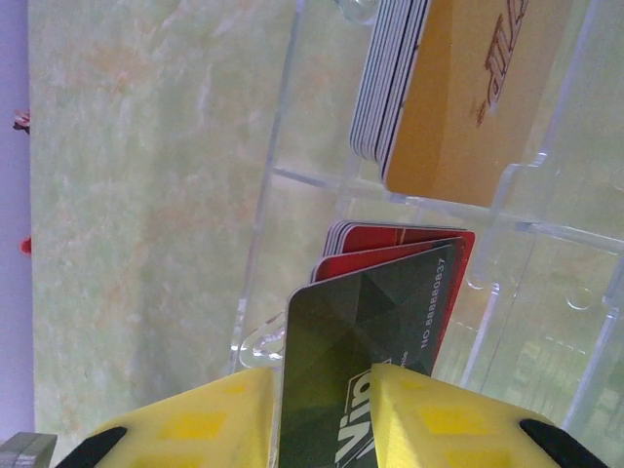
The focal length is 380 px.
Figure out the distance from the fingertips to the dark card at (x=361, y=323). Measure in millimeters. about 21 mm
